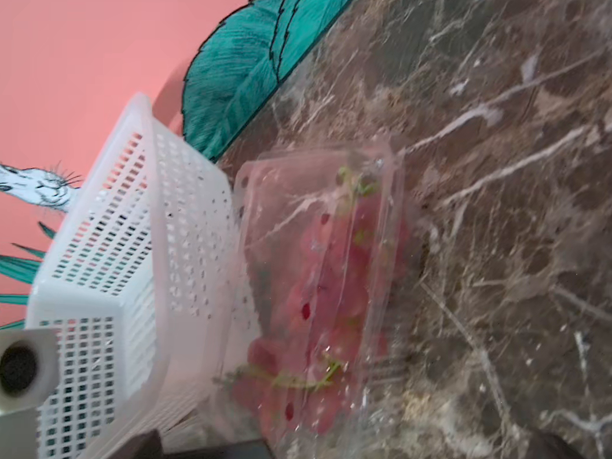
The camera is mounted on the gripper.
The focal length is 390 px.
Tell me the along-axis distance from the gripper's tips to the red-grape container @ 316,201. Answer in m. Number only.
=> 0.226
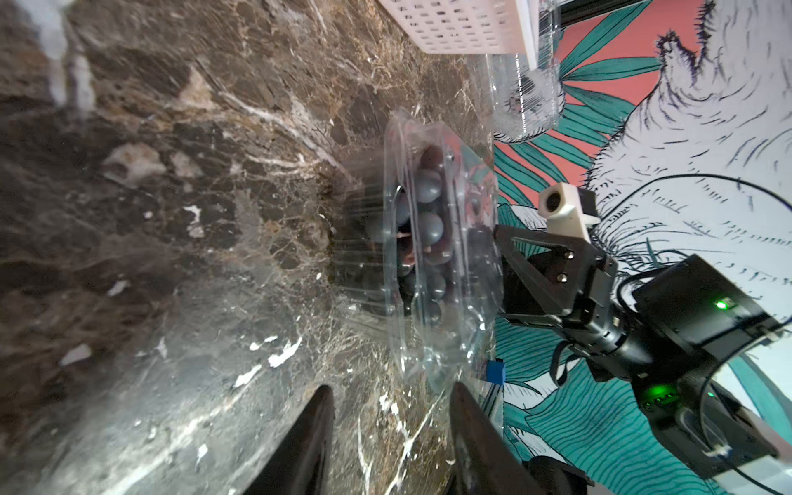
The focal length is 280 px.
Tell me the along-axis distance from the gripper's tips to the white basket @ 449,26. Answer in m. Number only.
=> 0.209
